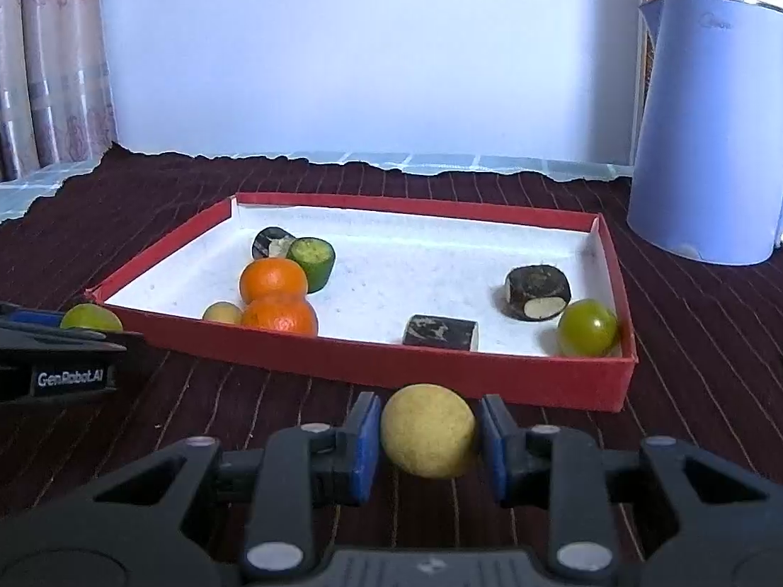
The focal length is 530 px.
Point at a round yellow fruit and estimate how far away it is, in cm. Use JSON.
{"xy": [426, 423], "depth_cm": 12.8}
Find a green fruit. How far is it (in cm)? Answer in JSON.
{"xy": [587, 327], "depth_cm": 26.8}
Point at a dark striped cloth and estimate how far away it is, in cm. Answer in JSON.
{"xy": [713, 382], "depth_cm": 26.0}
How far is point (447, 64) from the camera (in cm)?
87.7
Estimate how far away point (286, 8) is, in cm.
90.9
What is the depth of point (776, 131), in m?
0.359
